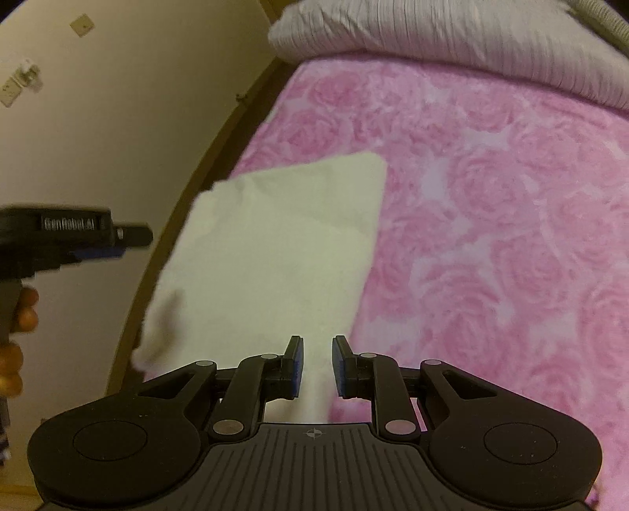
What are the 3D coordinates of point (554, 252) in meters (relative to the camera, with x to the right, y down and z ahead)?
(0.270, -0.025, 0.249)

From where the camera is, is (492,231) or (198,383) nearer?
(198,383)

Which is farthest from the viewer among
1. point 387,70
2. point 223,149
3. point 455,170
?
point 223,149

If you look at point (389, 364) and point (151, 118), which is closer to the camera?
point (389, 364)

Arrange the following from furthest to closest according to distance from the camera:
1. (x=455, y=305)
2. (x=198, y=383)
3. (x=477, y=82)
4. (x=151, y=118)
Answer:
1. (x=151, y=118)
2. (x=477, y=82)
3. (x=455, y=305)
4. (x=198, y=383)

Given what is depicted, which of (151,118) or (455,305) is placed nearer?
(455,305)

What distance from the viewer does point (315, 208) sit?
1.141ft

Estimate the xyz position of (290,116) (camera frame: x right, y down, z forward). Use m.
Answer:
(-0.040, -0.269, 0.449)

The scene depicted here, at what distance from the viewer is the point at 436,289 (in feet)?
0.905

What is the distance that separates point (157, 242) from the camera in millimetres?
1203

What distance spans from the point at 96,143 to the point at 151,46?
0.512m

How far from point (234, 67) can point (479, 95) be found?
1.490 m

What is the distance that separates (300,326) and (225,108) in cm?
152.6

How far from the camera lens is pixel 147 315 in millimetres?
331

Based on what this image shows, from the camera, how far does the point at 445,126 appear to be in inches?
14.21

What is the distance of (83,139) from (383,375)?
1.199 meters

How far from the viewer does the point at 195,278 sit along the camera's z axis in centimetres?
33.3

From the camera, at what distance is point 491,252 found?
0.275 meters

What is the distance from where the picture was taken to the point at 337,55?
505 millimetres

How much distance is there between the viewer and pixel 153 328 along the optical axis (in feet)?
1.060

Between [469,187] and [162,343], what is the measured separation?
41.5 cm

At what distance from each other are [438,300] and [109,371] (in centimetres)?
133.5

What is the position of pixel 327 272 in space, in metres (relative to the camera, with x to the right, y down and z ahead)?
(0.014, -0.002, 0.308)
